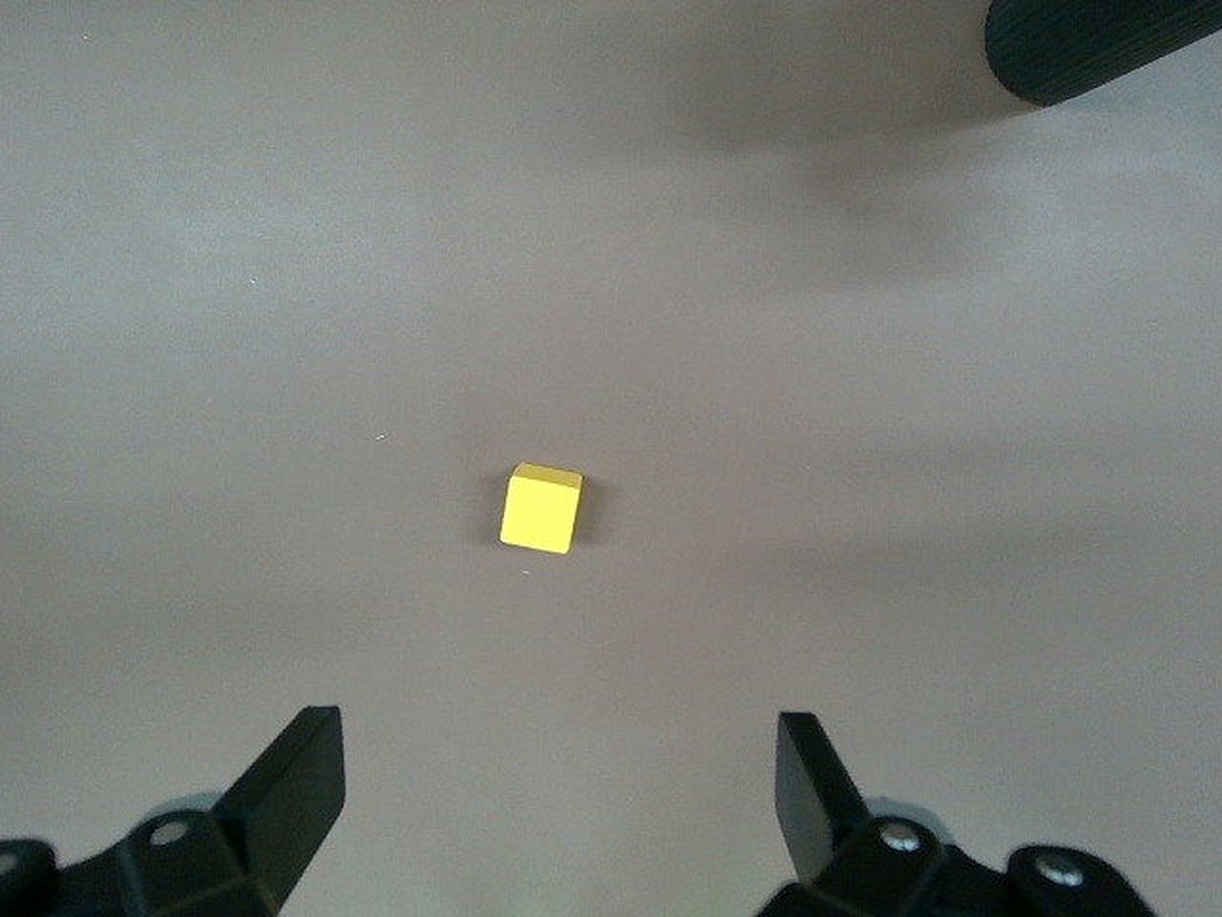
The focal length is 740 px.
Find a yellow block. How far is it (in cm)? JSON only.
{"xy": [541, 505], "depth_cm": 52.2}
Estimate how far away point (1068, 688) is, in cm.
60.3
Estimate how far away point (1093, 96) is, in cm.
51.5
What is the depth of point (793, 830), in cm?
13.1
